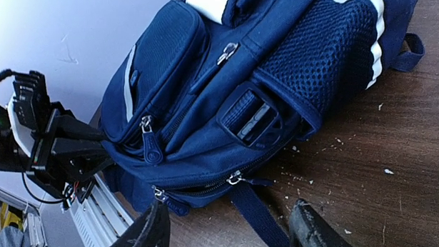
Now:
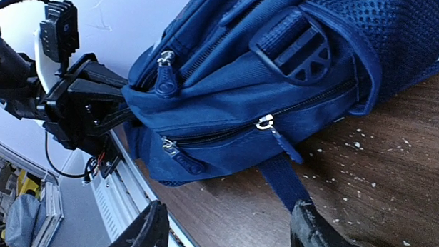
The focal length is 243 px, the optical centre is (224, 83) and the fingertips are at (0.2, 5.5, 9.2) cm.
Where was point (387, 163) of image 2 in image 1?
[322, 162]
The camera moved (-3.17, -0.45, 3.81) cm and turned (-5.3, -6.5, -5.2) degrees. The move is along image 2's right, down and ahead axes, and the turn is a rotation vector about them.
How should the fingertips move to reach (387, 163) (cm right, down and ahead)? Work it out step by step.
In image 1: (322, 162)
Lens distortion: too large to triangulate
Estimated depth ≈ 17.7 cm
Right of the camera ≈ 14.8 cm
Down from the camera ≈ 7.3 cm
From the fingertips = (right, down, depth) − fingertips = (14.8, 7.3, 17.7) − (0.2, 5.5, 9.2) = (14.6, 1.8, 8.5) cm
Between the fingers? no
